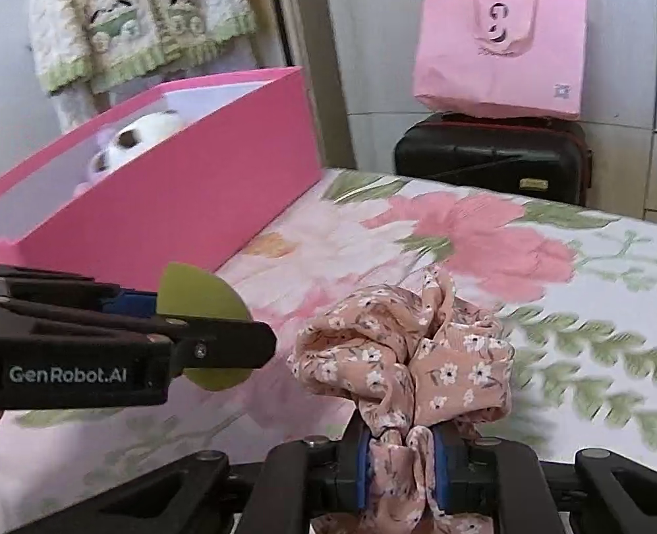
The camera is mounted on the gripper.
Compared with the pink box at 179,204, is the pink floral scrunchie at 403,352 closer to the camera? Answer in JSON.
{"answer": true}

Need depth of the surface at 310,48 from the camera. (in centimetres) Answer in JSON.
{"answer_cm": 125.3}

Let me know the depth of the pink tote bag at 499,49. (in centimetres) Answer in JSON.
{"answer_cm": 78.7}

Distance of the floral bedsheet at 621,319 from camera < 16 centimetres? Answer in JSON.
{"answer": false}

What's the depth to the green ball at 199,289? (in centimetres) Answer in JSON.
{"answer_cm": 19.4}

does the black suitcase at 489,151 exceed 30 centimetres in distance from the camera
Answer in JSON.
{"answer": true}

